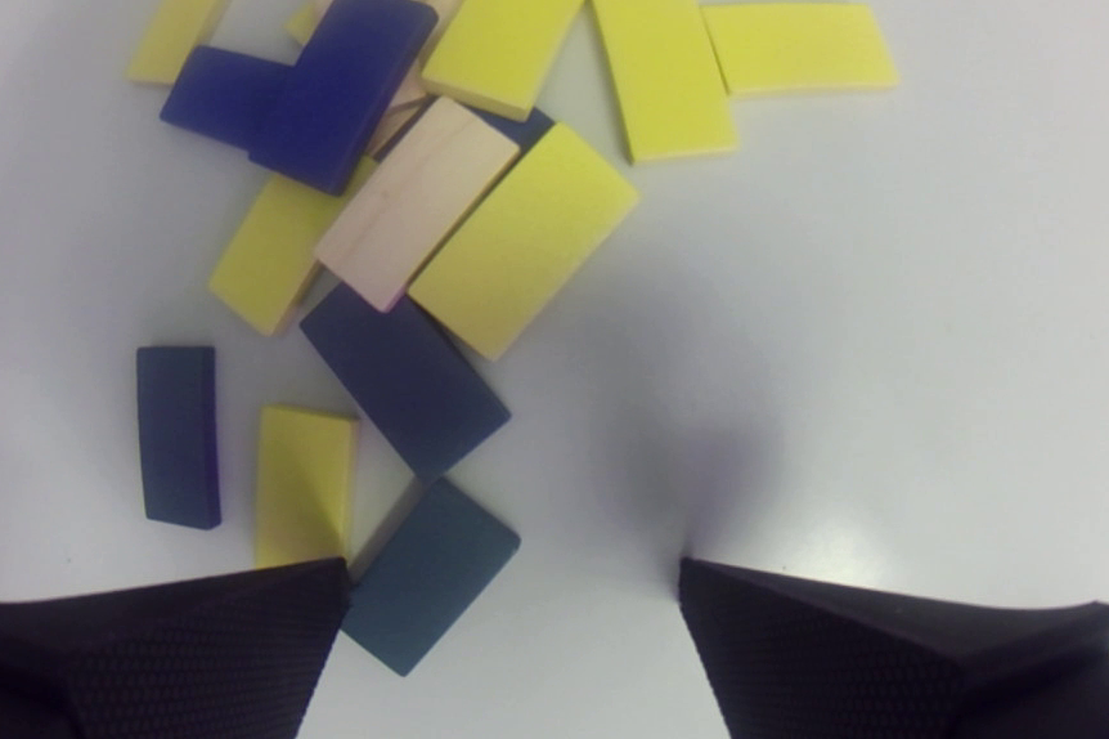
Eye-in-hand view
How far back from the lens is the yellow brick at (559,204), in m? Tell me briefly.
The distance between the lens and the yellow brick at (559,204) is 0.100 m.
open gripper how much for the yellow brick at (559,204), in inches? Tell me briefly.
The yellow brick at (559,204) is roughly 0.8 in across.
